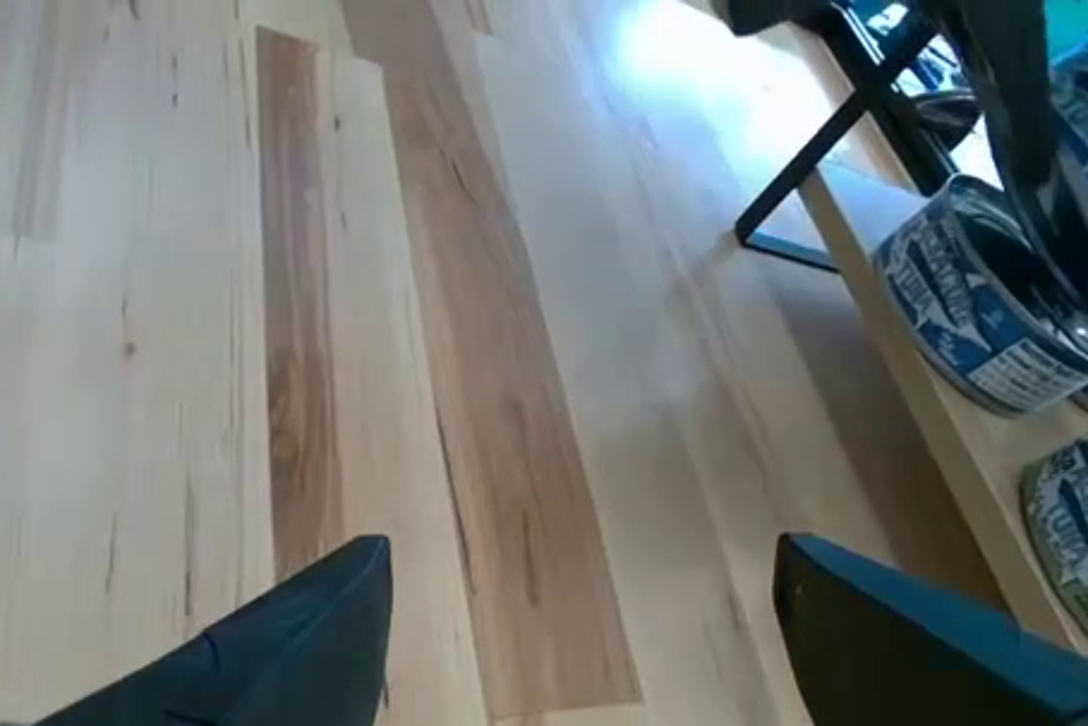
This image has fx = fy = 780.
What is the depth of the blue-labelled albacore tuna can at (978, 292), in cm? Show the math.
Real size ≈ 7.6 cm
Opposite edges: (910, 220), (1071, 391)
Apparent size = √((1071 - 910)² + (391 - 220)²) = 235 px
Depth = focal length × real size / apparent size = 780 × 7.6 / 235 = 25.2 cm
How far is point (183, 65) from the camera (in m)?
0.231
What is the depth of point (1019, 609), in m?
0.227
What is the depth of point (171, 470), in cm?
16.4
